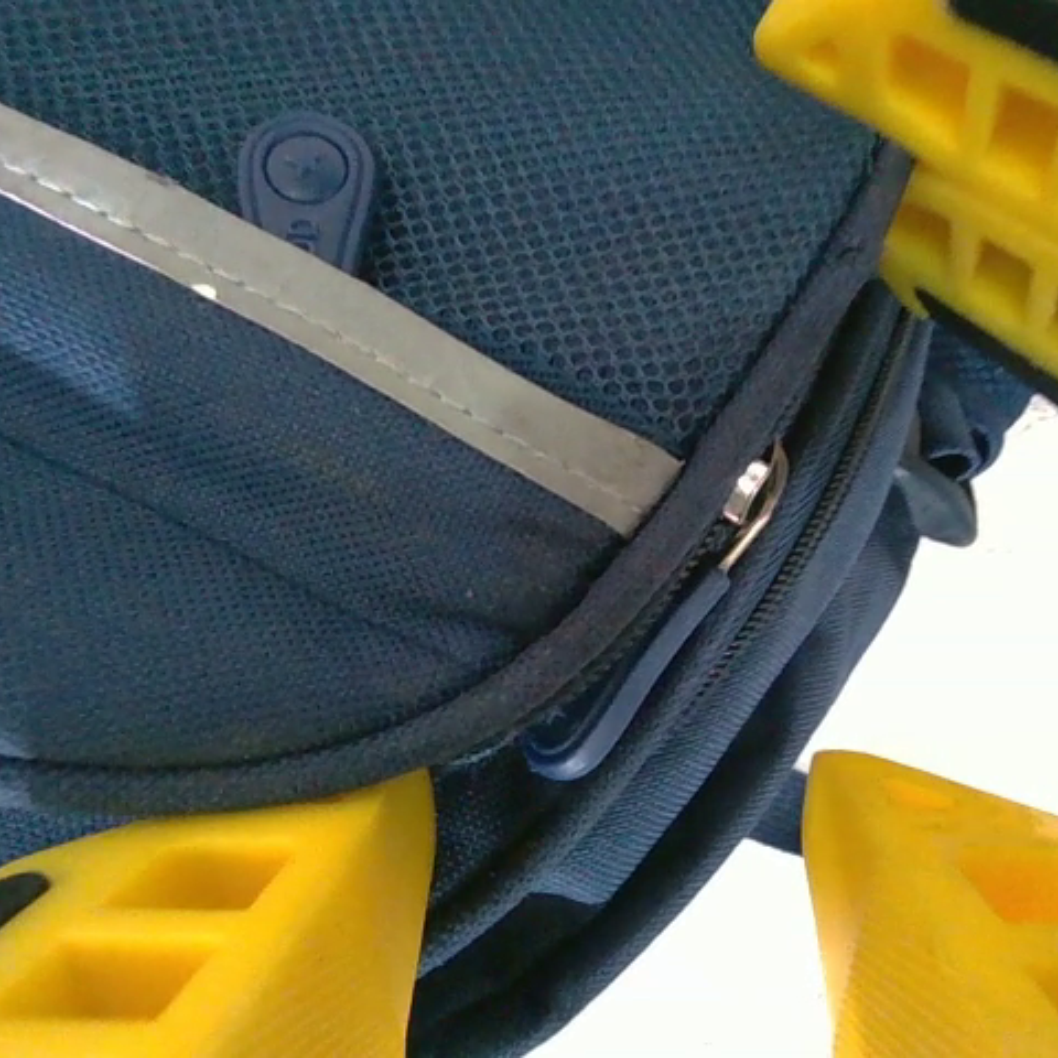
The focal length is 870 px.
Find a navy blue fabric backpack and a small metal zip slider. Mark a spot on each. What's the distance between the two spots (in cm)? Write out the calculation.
Navy blue fabric backpack: at (422, 384), depth ≈ 8.4 cm
Small metal zip slider: at (567, 743), depth ≈ 8.9 cm
Difference in the image plane ≈ 3.9 cm
Depth difference = 8.9 − 8.4 = 0.5 cm
Distance = √(difference in the image plane² + depth difference²) = √(3.9² + 0.5²) = 3.9 cm
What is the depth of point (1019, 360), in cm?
11.0
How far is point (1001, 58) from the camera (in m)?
0.080
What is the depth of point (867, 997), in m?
0.074
